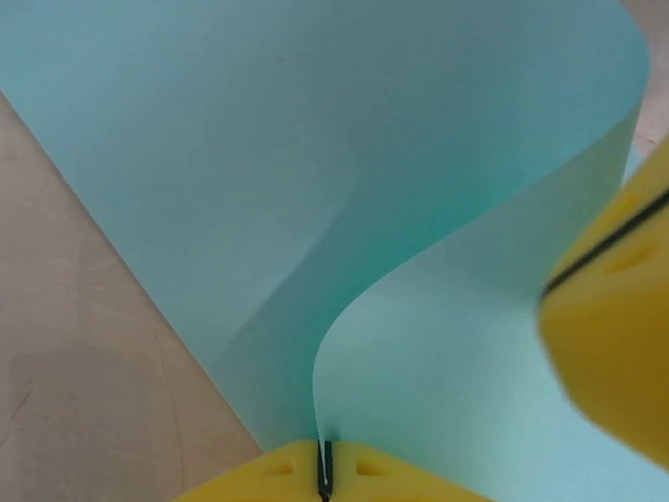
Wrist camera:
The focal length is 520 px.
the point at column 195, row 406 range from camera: 9 centimeters
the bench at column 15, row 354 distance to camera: 8 centimeters
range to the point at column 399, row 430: 10 centimeters
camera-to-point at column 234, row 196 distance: 9 centimeters
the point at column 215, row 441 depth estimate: 9 centimeters
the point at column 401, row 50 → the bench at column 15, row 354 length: 8 centimeters
